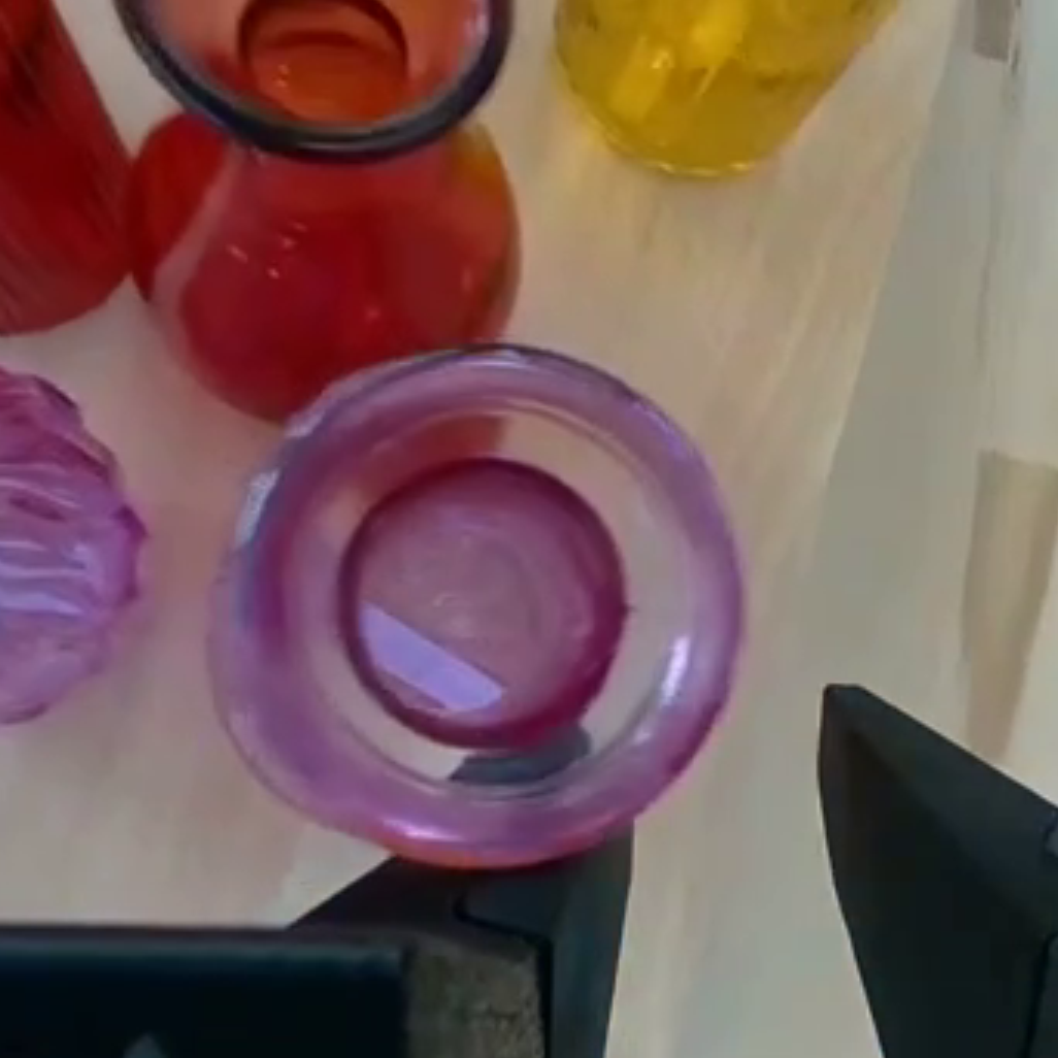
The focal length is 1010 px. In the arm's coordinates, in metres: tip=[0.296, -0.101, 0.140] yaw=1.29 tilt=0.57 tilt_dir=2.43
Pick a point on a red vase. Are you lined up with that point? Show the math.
Red vase: pixel (323, 227)
Going straight down, the gripper lands at: (535, 727)
Gap right in the picture ≈ -0.049 m
Gap up in the picture ≈ 0.073 m
Picture right, in the arm's axes = (cos(yaw), sin(yaw)) = (cos(1.29), sin(1.29)) = (0.277, 0.961)
Picture up, in the arm's axes = (-sin(yaw), cos(yaw)) = (-0.961, 0.277)
Move = gap right · picture right + gap up · picture up = -0.049 · (0.277, 0.961) + 0.073 · (-0.961, 0.277) = (-0.084, -0.027) m
Goal = tip + move = (0.296, -0.101) + (-0.084, -0.027) = (0.212, -0.128) m
Length of the move = √((-0.084)² + (-0.027)²) = 0.088 m
Lined up (within 0.02 m)? 0.088 ≥ 0.02, so no
